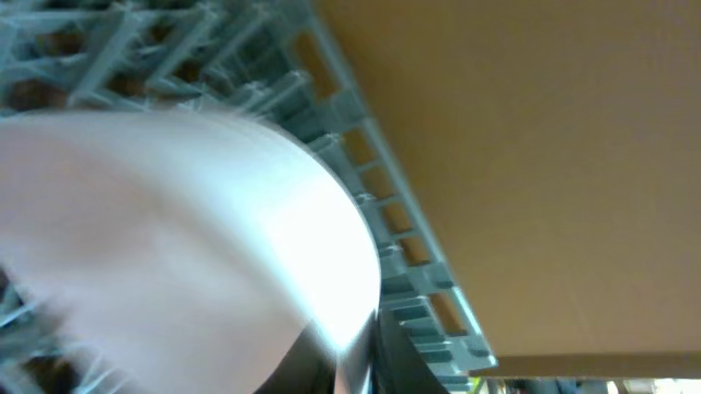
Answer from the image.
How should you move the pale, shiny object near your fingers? I should hold it with a gentle, steady grip and move it slowly so it doesn't catch on the basket.
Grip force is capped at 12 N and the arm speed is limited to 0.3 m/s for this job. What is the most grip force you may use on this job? I may use at most 12 N of grip force.
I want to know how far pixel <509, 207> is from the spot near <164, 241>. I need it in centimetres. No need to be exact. 31
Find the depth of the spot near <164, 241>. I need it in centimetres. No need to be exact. 14
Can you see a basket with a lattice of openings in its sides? Yes, there is a basket with lattice-like openings in view.
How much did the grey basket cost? I can't tell what the basket cost from this photo.
